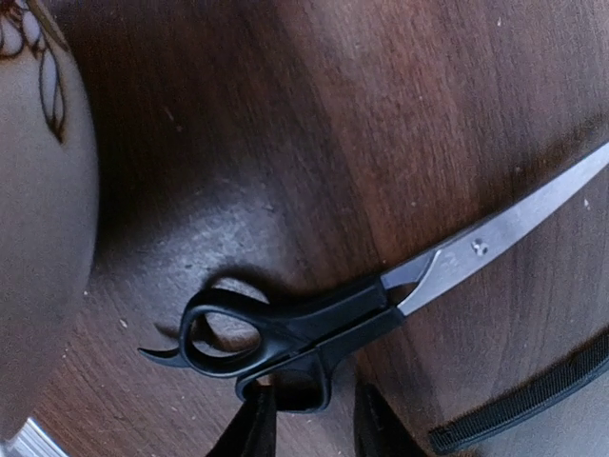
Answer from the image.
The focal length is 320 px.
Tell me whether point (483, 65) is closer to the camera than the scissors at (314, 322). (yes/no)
yes
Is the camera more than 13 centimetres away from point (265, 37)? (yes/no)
no
